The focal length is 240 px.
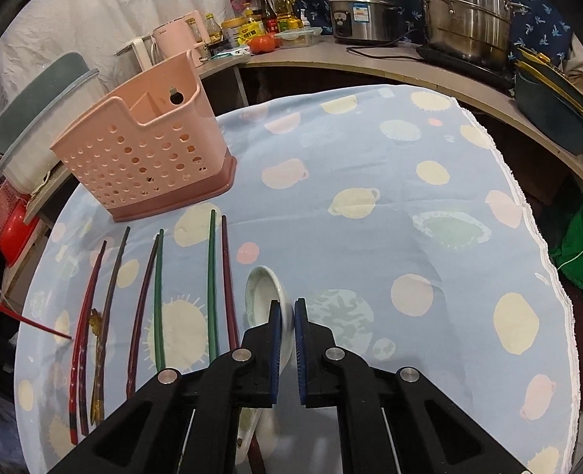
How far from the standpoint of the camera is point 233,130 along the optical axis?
1.018 ft

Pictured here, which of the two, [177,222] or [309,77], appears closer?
[177,222]

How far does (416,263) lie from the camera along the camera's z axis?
0.15 metres

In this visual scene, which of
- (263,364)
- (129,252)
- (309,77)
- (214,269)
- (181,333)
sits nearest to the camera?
(263,364)

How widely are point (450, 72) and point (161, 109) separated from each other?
0.64 metres

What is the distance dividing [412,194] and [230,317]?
0.18 meters

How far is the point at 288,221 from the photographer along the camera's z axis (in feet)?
0.65

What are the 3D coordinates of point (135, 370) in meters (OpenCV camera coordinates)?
(-0.128, 0.107, 0.143)

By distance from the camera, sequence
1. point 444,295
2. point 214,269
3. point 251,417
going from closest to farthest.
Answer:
point 251,417
point 444,295
point 214,269

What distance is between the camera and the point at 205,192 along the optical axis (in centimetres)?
23.8

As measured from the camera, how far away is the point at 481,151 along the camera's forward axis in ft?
0.65

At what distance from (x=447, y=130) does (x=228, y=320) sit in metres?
0.31

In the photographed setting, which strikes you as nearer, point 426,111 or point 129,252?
point 129,252

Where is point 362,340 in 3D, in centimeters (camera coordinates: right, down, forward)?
(4.4, 6.3, 13.3)

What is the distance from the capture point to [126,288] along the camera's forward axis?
19.5 cm

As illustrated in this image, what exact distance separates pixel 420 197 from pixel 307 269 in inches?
4.54

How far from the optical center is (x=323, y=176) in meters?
0.22

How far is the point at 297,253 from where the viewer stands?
180 millimetres

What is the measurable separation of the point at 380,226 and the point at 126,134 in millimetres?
229

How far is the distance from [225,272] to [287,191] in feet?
0.30

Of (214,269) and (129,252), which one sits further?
(129,252)

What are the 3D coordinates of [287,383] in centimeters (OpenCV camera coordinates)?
(-0.2, 8.9, 12.7)

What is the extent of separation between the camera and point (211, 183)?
0.760 ft
